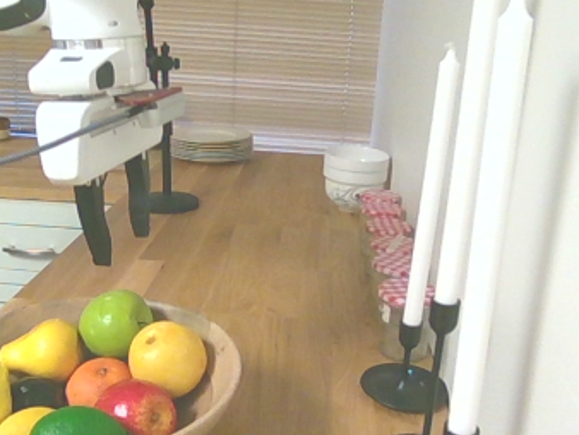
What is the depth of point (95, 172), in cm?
63.4
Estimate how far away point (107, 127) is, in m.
0.637
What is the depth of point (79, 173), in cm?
59.4
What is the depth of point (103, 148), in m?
0.632
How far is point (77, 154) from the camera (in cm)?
58.5
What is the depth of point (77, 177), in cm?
59.5
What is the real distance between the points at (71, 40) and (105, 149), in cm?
10.4
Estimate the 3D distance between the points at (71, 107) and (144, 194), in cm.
17.8
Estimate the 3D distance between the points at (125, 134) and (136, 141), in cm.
2.4
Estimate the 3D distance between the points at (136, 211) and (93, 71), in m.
0.202
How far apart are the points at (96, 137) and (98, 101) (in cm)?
3.6
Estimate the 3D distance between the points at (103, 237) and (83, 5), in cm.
21.7
